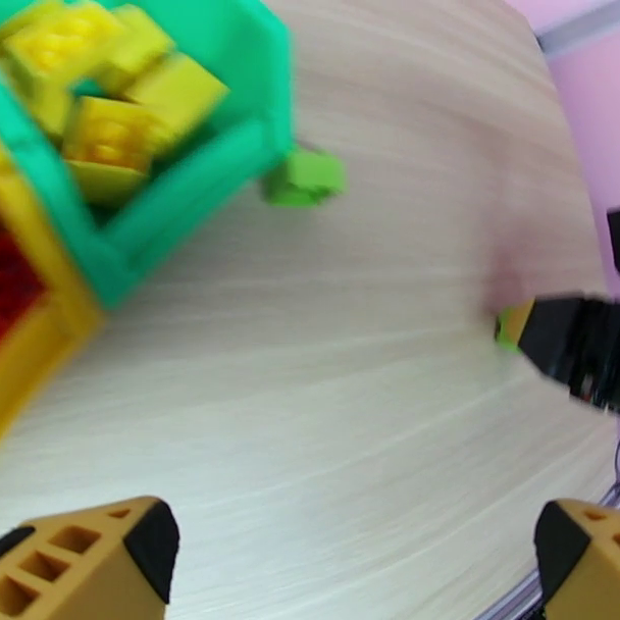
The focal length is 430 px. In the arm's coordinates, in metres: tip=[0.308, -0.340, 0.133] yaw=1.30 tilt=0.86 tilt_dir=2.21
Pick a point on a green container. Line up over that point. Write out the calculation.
Green container: at (238, 40)
Going straight down, the gripper lands at: (206, 452)
Offset right in the image ~ -0.023 m (as if seen from straight overhead; perspective puts the point's pixel right of the landing spot)
Offset up in the image ~ 0.178 m
Image right, in the arm's axes = (cos(yaw), sin(yaw)) = (cos(1.30), sin(1.30)) = (0.267, 0.964)
Image up, in the arm's axes = (-sin(yaw), cos(yaw)) = (-0.964, 0.267)
Move = offset right * image right + offset up * image up = -0.023 * (0.267, 0.964) + 0.178 * (-0.964, 0.267) = (-0.178, 0.025) m
New position = tip + move = (0.308, -0.340) + (-0.178, 0.025) = (0.130, -0.315) m
Distance to move = sqrt((-0.178)**2 + 0.025**2) = 0.180 m
Lined up to begin with (within 0.02 m)? 0.180 >= 0.02, so no
